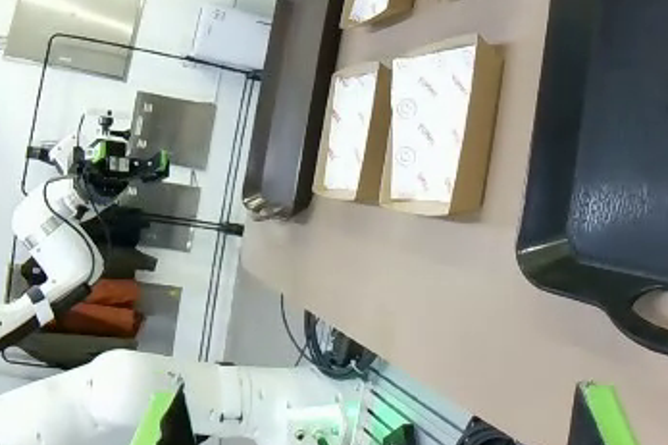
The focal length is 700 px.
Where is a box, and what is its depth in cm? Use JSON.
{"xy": [461, 158], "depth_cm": 53.6}
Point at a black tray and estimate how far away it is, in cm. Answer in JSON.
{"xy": [314, 4], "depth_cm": 96.1}
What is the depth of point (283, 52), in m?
1.097
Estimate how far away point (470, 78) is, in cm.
54.0
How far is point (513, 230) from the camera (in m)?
0.501
